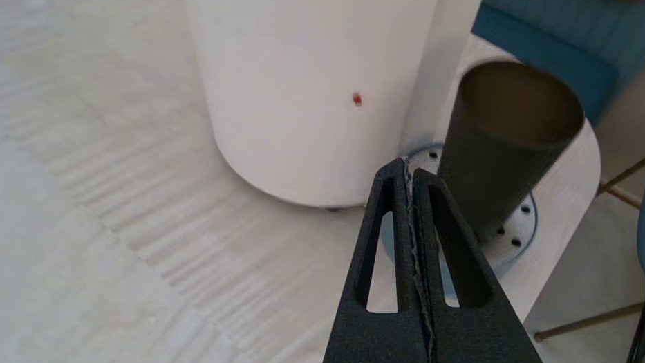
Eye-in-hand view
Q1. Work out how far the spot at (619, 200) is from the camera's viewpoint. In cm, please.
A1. 137.6 centimeters

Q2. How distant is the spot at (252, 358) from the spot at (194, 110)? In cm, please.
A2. 25.6 centimeters

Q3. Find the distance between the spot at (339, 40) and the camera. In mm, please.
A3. 252 millimeters

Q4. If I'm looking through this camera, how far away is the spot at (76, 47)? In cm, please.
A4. 51.5 centimeters

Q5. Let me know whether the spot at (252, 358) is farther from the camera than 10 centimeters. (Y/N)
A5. Y

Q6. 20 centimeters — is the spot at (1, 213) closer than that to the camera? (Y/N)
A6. N

